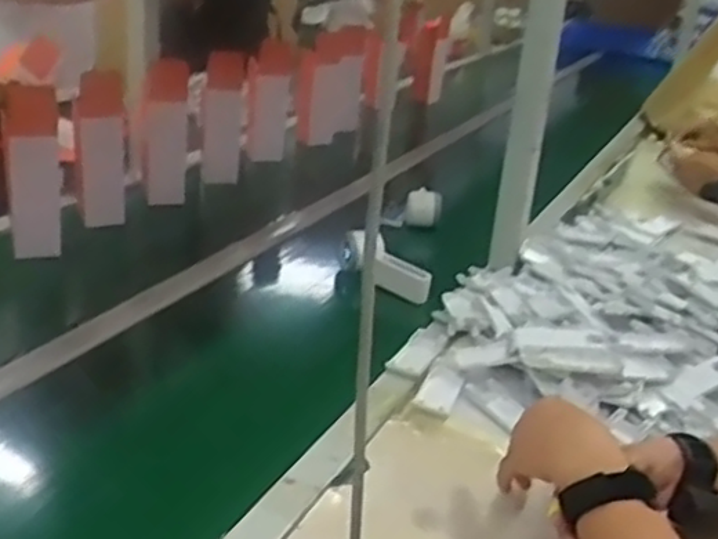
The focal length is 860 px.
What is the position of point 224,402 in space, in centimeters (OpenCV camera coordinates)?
(-20.0, 19.8, 126.5)

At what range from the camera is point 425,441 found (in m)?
0.871

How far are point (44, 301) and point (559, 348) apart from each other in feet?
2.341

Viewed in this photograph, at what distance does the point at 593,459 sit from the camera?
646 millimetres

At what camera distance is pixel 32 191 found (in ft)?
3.753

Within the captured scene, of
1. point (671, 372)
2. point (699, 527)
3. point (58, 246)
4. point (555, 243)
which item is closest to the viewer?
point (699, 527)

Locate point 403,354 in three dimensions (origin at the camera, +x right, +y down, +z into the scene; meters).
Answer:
(0.053, 0.100, 1.012)

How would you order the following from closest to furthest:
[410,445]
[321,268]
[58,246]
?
[410,445] < [58,246] < [321,268]

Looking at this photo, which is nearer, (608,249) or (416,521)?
(416,521)

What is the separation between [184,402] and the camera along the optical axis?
4.118ft

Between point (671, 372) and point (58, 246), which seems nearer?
point (671, 372)

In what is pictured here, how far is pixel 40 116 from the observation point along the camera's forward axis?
3.610ft

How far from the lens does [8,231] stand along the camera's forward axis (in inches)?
45.12

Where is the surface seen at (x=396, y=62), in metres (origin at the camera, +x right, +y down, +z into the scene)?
(0.103, -0.564, 2.346)

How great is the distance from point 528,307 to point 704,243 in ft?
1.892

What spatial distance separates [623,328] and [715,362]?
0.109 m

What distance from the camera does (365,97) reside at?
2150 mm

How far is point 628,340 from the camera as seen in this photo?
100.9 centimetres

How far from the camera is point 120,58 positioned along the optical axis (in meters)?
1.488

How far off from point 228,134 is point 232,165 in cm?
6.1

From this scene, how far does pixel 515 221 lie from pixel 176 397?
1.883 feet

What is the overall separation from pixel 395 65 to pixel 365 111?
283 mm

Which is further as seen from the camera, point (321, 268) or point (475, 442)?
point (321, 268)
